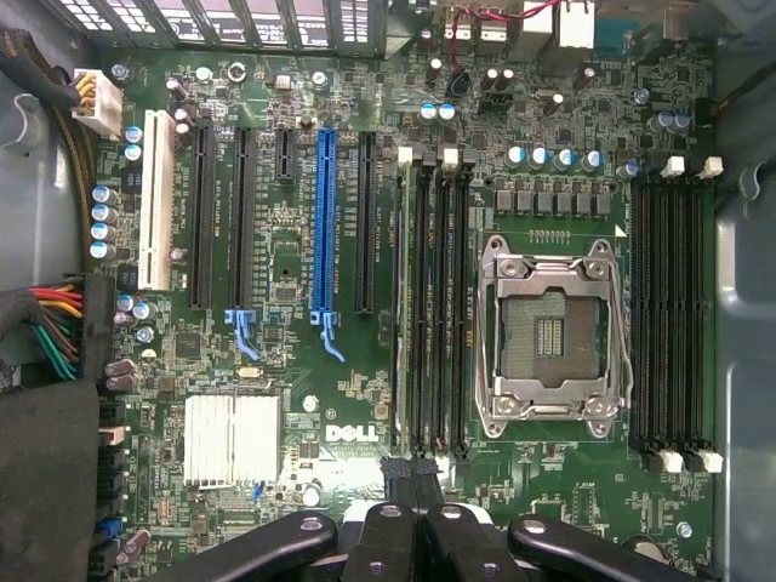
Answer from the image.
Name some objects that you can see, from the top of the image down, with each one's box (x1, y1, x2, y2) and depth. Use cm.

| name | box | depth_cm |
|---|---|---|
| green computer motherboard | [103, 51, 714, 580] | 22.7 |
| white power connector | [72, 69, 122, 141] | 22.1 |
| multicolored wire bundle | [70, 74, 96, 112] | 21.4 |
| white PCI slot | [138, 110, 175, 291] | 22.5 |
| black RAM slot | [189, 126, 217, 309] | 23.3 |
| blue expansion slot | [310, 129, 346, 363] | 23.3 |
| black expansion slot | [229, 129, 258, 309] | 23.3 |
| black RAM slot | [275, 129, 297, 184] | 23.6 |
| black RAM slot | [354, 131, 377, 314] | 24.2 |
| black RAM slot | [450, 155, 474, 461] | 24.4 |
| black RAM slot | [409, 166, 433, 456] | 23.7 |
| black RAM slot | [430, 171, 451, 452] | 24.4 |
| black RAM slot | [389, 177, 406, 447] | 24.4 |
| black RAM slot | [632, 187, 650, 446] | 25.0 |
| black RAM slot | [654, 187, 675, 440] | 24.6 |
| black RAM slot | [686, 189, 709, 447] | 25.0 |
| multicolored wire bundle | [29, 283, 84, 380] | 20.3 |

